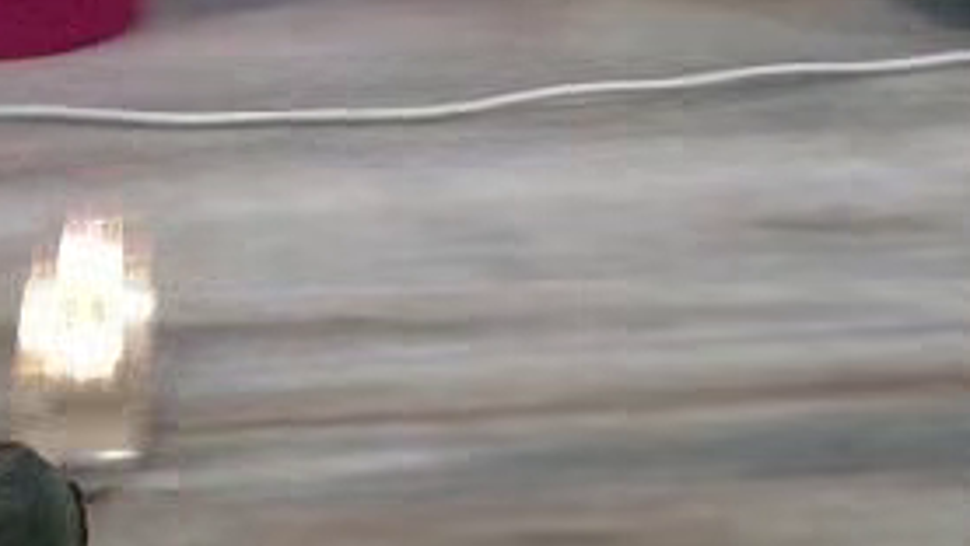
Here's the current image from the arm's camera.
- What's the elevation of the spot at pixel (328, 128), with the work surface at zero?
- 0.0 centimeters.
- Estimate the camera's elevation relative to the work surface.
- 15.2 centimeters.
